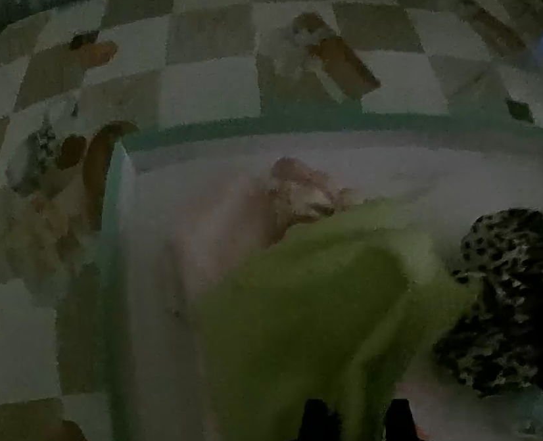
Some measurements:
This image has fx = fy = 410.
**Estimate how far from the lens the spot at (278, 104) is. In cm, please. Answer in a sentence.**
The spot at (278, 104) sits about 25.4cm away.

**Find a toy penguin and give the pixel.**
I can't spot any toy penguin.

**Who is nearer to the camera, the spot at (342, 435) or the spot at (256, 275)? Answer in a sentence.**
The spot at (342, 435) is in front.

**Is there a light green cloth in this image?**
Yes

